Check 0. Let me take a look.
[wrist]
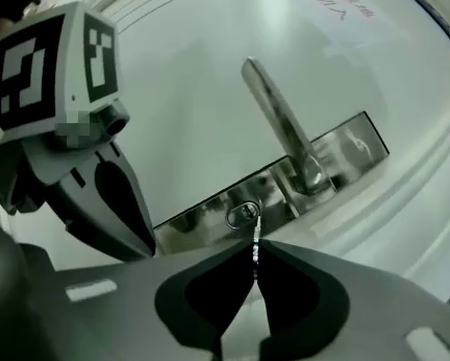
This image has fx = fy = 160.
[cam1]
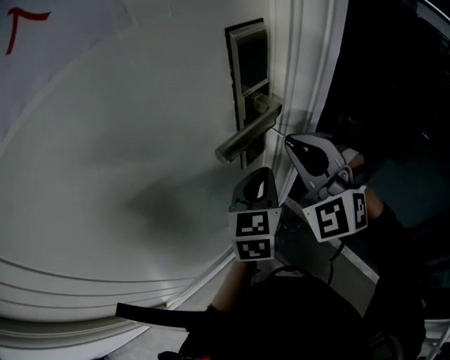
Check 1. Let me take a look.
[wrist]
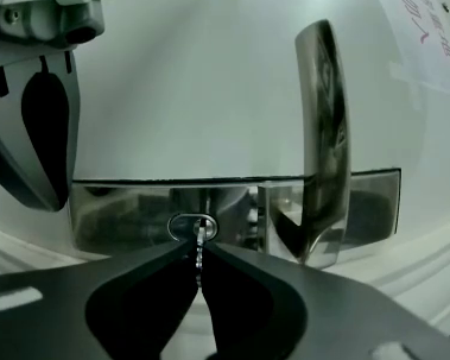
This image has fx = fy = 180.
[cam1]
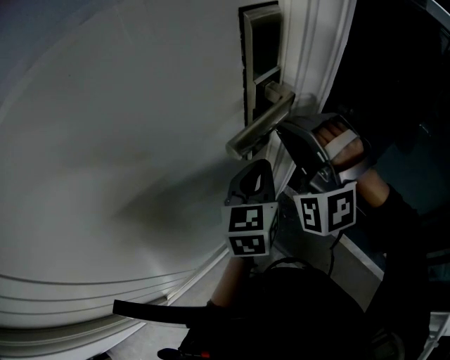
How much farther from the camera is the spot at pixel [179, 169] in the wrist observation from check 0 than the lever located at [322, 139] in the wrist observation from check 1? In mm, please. 128
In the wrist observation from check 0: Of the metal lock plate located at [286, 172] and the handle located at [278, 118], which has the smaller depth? handle
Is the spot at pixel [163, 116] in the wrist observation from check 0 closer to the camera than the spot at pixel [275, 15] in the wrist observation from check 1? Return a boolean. false
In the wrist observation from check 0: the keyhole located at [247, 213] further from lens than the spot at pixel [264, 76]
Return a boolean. true
